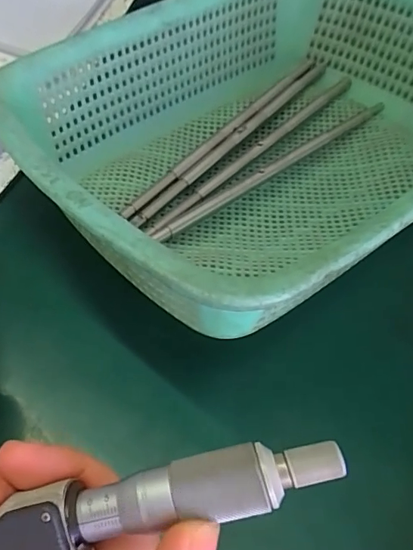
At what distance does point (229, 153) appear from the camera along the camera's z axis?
0.336 m

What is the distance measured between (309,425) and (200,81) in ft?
0.863

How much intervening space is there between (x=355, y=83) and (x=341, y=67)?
0.73 inches

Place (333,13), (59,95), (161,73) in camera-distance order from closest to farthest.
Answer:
(59,95)
(161,73)
(333,13)

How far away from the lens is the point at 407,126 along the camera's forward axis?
37.0 centimetres

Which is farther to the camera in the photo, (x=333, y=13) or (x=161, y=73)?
(x=333, y=13)

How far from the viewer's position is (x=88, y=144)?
1.076ft

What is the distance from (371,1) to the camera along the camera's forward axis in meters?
0.364

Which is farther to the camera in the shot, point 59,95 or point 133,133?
point 133,133

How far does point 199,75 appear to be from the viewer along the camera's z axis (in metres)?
0.369

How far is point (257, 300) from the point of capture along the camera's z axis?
0.570ft

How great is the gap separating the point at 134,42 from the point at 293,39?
143 mm

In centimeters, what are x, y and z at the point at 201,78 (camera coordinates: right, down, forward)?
(-0.7, -14.6, 37.2)

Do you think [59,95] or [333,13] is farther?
[333,13]

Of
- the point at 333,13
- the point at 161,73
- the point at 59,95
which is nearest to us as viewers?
the point at 59,95

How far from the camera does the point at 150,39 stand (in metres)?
0.324

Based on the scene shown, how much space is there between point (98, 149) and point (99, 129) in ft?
0.044

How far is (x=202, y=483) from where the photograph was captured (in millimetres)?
123

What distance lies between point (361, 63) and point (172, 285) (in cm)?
29.3

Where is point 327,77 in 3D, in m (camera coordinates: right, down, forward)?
(0.090, -0.154, 0.402)

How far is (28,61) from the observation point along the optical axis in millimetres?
276

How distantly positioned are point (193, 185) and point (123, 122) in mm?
78

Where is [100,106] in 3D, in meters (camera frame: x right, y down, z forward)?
(-0.074, -0.113, 0.323)
